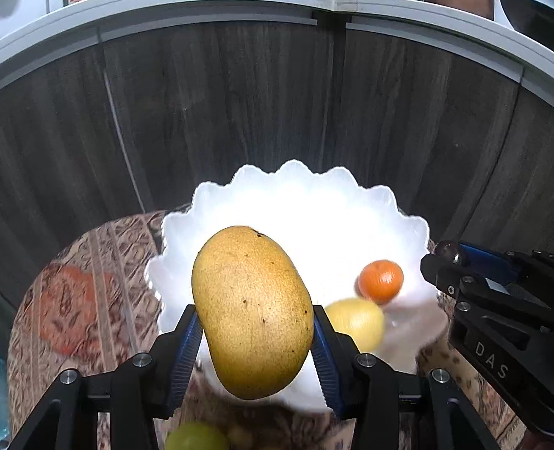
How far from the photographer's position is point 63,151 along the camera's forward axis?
0.959 feet

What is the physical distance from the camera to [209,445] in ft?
0.406

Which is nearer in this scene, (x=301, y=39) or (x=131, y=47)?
(x=131, y=47)

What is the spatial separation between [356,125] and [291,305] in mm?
510

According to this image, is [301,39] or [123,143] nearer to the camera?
[123,143]

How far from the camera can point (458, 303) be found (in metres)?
0.096

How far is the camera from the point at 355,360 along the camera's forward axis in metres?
0.074

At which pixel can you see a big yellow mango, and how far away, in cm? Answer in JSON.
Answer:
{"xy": [250, 310], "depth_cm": 9.0}

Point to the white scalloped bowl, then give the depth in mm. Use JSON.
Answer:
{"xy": [325, 202], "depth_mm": 329}

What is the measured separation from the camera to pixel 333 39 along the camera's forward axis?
44.4 centimetres

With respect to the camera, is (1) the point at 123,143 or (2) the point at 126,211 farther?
(2) the point at 126,211

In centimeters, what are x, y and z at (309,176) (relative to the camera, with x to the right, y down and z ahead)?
(4.3, -6.2, 33.1)

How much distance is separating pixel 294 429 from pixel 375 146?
498 millimetres

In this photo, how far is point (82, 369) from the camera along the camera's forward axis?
0.173 m

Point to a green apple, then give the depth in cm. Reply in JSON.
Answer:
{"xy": [195, 448], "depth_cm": 11.9}

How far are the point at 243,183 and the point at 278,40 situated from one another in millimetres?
307

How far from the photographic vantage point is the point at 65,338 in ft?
0.632

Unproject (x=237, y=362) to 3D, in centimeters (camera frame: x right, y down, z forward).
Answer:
(-1.4, 4.9, 8.4)

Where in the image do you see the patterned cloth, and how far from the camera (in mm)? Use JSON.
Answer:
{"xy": [87, 295], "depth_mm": 239}

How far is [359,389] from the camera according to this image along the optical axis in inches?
2.50

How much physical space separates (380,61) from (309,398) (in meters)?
0.515
